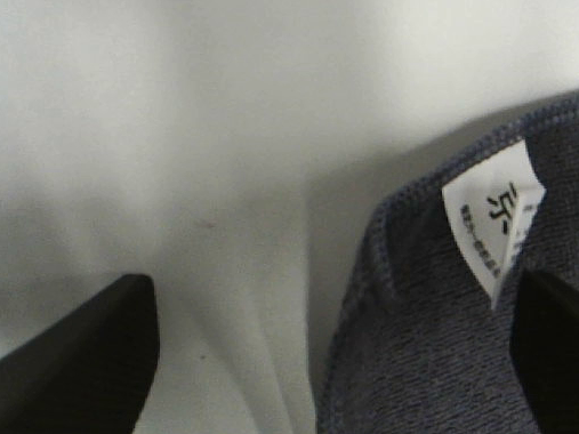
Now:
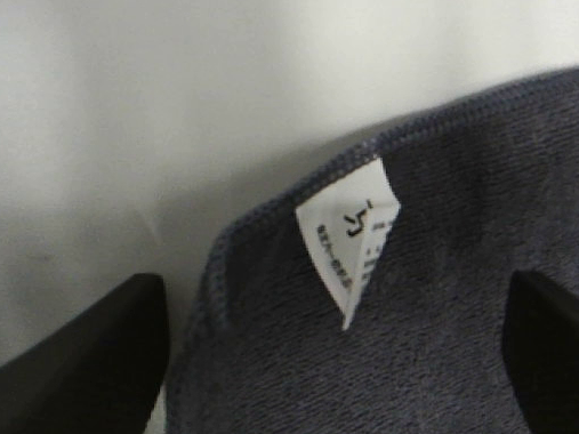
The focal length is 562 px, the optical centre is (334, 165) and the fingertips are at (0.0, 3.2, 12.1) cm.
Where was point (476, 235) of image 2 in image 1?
out of view
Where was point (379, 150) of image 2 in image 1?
[524, 132]
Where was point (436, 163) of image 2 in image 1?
out of view
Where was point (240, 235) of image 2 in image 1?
[394, 210]
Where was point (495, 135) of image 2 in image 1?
out of view
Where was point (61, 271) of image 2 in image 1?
[223, 238]
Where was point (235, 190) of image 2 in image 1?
[372, 171]
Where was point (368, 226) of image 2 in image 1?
[519, 207]
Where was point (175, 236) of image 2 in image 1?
[320, 212]
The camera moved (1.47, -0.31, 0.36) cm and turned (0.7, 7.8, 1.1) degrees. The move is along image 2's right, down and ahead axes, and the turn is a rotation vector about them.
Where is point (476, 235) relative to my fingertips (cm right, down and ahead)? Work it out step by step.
Same point in image 1: out of view, so can't triangulate
Depth by eye ≈ 14.3 cm
Right of the camera = (x - centre x) × depth / focal length = (476 - 334) × 14.3 / 562 = 3.6 cm
Down from the camera = (y - centre y) × depth / focal length = (235 - 165) × 14.3 / 562 = 1.8 cm
Offset = (right, down, depth) - fingertips = (3.6, 1.8, 14.3) - (0.0, 3.2, 12.1) = (3.6, -1.4, 2.2) cm
Is that point where the fingertips would close? no
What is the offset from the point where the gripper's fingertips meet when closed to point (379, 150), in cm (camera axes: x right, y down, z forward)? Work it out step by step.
Same point in image 1: (524, 132)
Lens distortion: small
With the camera's turn undone = (524, 132) rotated by (-0.7, -7.8, -1.1) degrees = (441, 137)
Disparity in x = 441 - 379 = 62 px
Pixels from centre = 441 - 334 = 107 px
Depth = (focal length × move right - pixels from centre × move ahead) / disparity = (562 × 1.47 - 107 × 0.36) / 62 = (826.14 - 38.52) / 62 = 787.62 / 62 = 12.7 cm
Right of the camera = (x - centre x) × depth / focal length = (379 - 334) × 12.7 / 562 = 1.0 cm
Down from the camera = (y - centre y) × depth / focal length = (150 - 165) × 12.7 / 562 = -0.3 cm
Offset = (right, down, depth) - fingertips = (1.0, -0.3, 12.7) - (0.0, 3.2, 12.1) = (1.0, -3.5, 0.6) cm
Is that point where the fingertips would close? no
